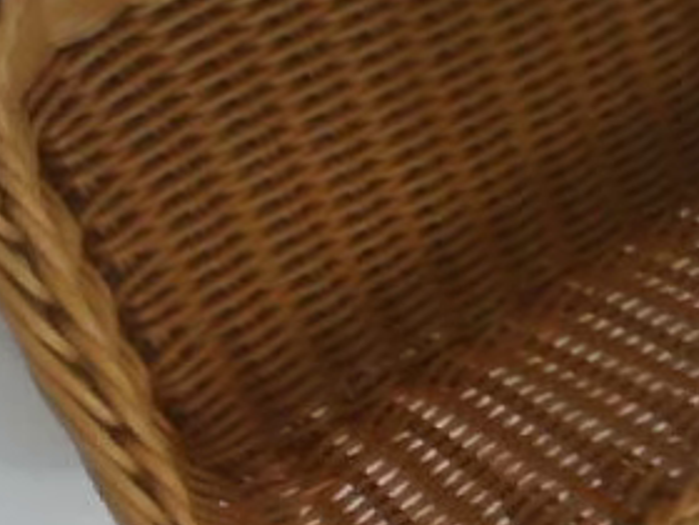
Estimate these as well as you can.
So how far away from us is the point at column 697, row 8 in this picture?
38.8 centimetres
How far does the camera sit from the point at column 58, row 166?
29.9 centimetres
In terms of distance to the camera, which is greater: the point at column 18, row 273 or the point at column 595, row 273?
the point at column 595, row 273
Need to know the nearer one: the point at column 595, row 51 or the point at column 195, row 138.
the point at column 195, row 138
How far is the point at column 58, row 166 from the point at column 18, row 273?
8.6 centimetres
